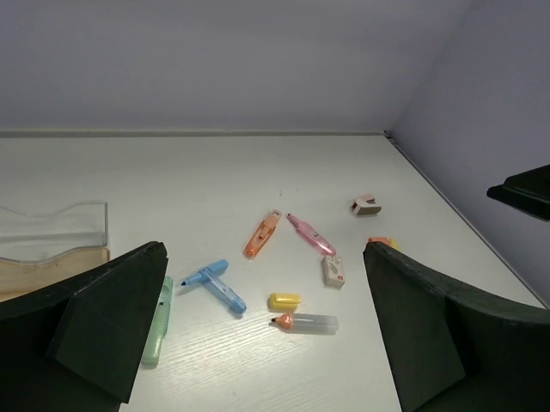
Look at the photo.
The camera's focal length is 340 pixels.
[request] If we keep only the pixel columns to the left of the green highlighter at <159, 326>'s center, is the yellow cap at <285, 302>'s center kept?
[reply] no
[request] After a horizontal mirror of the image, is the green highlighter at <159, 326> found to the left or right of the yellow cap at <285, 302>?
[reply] right
